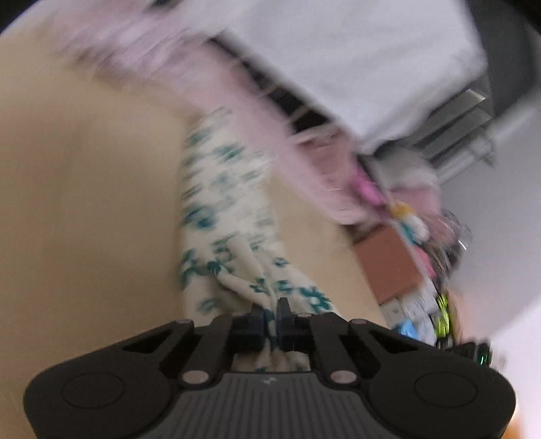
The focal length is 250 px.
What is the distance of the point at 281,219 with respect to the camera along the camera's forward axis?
0.415m

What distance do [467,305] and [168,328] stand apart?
1.262 m

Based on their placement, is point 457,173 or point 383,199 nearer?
point 383,199

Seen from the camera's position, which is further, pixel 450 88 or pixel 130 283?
pixel 450 88

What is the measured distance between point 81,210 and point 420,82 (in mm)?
947

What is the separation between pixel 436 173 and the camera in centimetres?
105.8

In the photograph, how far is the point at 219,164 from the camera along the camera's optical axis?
11.61 inches

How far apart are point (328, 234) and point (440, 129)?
827 mm

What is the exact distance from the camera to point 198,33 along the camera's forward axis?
1.387ft

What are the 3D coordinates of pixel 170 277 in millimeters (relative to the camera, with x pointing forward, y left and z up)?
(184, 78, -25)

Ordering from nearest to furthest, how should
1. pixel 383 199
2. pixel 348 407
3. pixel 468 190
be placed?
pixel 348 407, pixel 383 199, pixel 468 190

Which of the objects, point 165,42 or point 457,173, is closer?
point 165,42

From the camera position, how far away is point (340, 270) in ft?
1.659

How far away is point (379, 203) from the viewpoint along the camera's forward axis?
0.756m

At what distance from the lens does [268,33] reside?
1.560 feet

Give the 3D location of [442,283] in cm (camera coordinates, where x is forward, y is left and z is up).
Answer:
(78.1, -64.2, -14.7)

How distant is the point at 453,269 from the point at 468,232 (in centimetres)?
20.8

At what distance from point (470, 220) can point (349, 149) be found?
0.839 meters

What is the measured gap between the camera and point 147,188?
0.700 ft

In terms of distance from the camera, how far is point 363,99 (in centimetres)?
62.5

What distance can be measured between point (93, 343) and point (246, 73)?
2.480 ft

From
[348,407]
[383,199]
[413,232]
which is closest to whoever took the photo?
[348,407]

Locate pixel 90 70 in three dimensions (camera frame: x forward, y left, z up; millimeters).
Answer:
(211, 245, 237)
